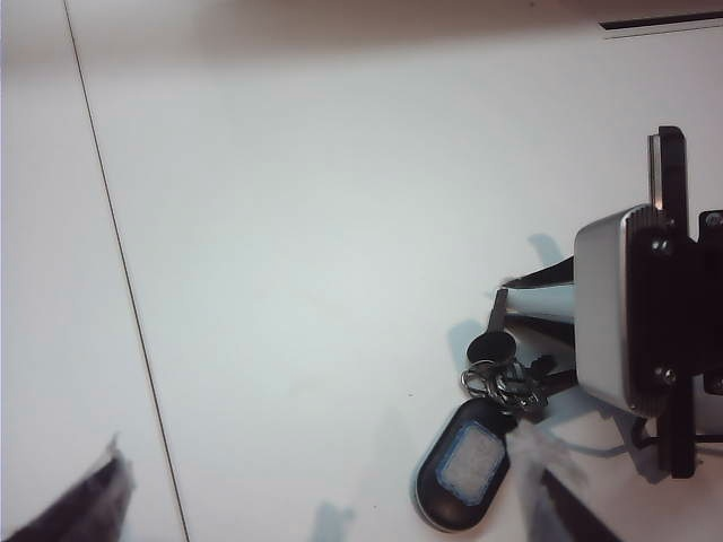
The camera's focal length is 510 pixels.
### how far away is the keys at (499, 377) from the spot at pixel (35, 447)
about 9.0 inches

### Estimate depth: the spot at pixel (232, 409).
about 10.1 inches

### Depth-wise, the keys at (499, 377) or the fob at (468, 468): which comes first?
the fob

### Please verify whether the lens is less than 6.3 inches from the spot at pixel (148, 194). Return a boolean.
false

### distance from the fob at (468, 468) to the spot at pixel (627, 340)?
about 4.1 inches

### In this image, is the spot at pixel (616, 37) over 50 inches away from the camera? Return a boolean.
false

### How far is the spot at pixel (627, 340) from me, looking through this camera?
about 6.9 inches

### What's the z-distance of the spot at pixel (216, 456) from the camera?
about 9.6 inches

